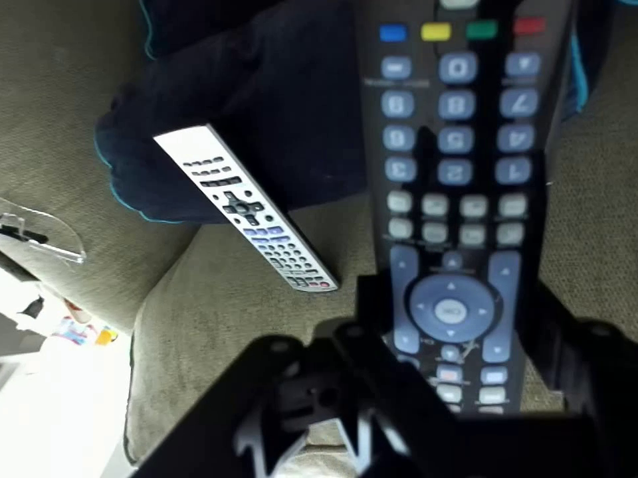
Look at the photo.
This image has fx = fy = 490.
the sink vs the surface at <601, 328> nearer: can't see any sink
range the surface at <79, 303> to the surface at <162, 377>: 19.1 cm
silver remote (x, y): <245, 210>
